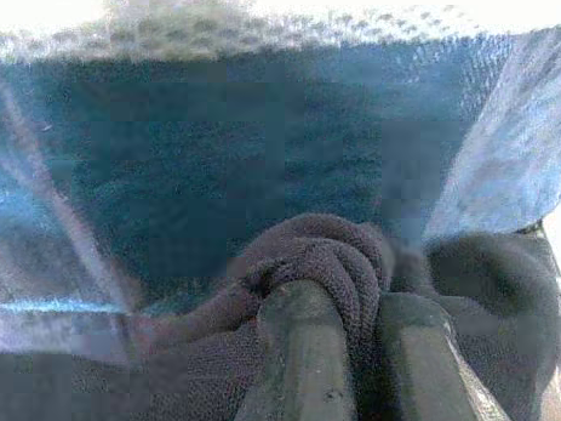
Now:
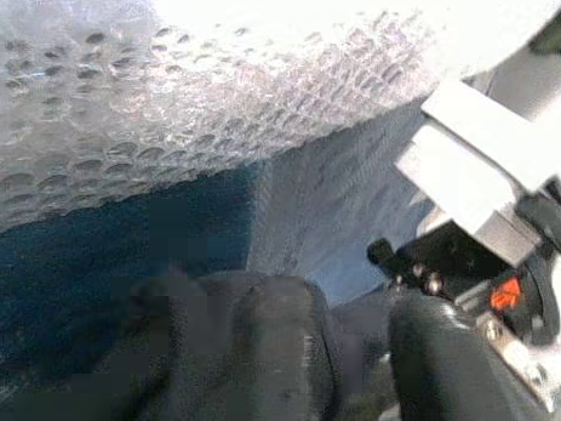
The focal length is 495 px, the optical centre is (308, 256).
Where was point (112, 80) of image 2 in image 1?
out of view
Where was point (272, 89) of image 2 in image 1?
out of view
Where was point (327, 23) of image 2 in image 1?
out of view
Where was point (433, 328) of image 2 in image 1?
on the gripper
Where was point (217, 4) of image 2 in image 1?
out of view
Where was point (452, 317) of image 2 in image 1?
on the gripper
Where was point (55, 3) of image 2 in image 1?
out of view
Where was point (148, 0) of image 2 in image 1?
out of view
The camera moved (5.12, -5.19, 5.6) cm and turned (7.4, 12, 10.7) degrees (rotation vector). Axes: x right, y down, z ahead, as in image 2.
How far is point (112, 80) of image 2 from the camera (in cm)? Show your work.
In image 1: out of view, so can't triangulate
Estimated depth ~ 11.8 cm
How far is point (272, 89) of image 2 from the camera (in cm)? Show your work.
In image 1: out of view, so can't triangulate
Estimated depth ~ 15.9 cm
